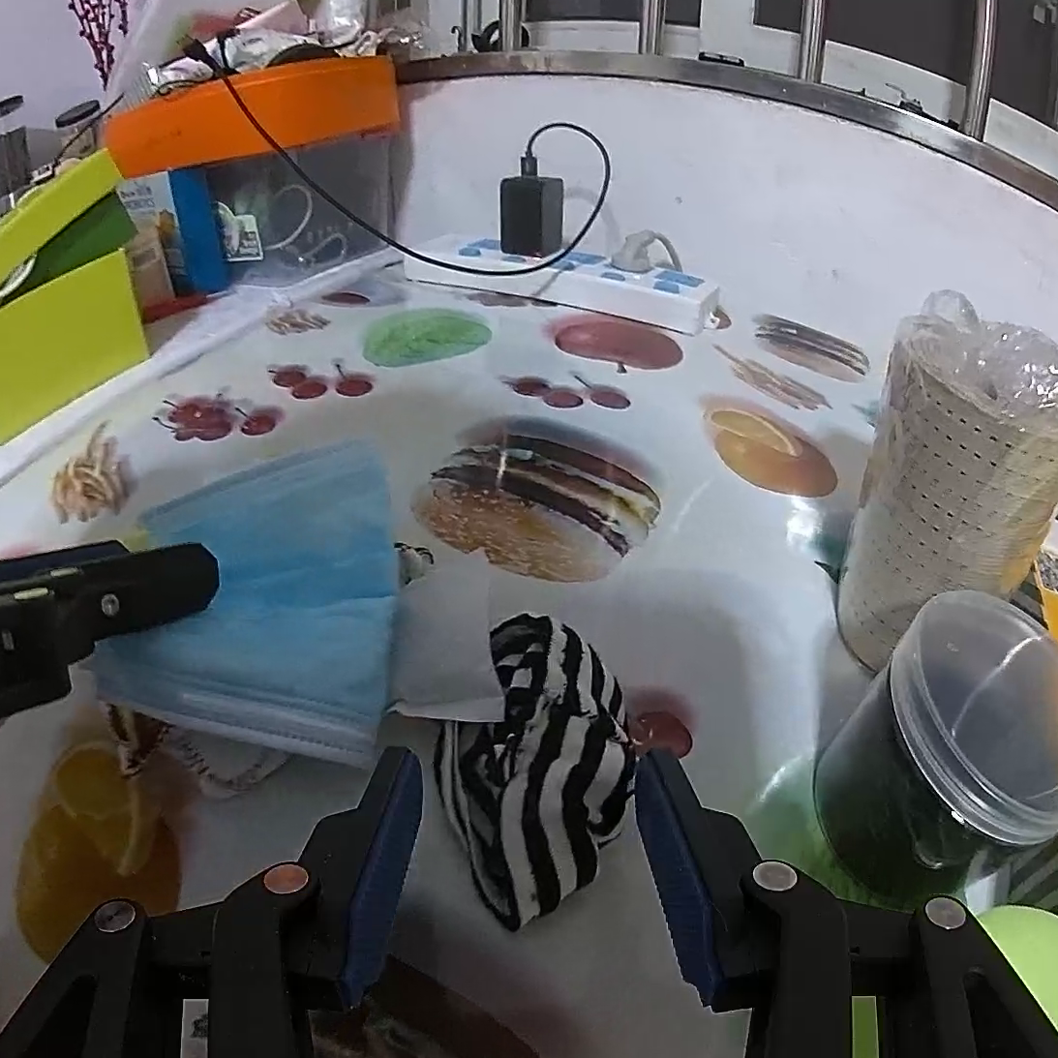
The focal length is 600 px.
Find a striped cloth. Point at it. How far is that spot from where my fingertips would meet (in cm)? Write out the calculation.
Where the fingertips would meet: at (527, 778), depth ≈ 12.9 cm
Striped cloth: at (534, 787), depth ≈ 12.6 cm
Ahead = object depth - fingertip depth = 12.6 - 12.9 = -0.3 cm
Right of the fingertips ≈ 0.2 cm
Down from the fingertips ≈ 0.1 cm
Distance = sqrt(ahead^2 + right^2 + down^2) = sqrt((-0.3)^2 + 0.2^2 + 0.1^2) = 0.4 cm
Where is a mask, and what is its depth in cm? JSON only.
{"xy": [282, 665], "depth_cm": 13.7}
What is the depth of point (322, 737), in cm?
13.5
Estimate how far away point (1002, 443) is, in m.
0.111
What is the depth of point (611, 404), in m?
0.297
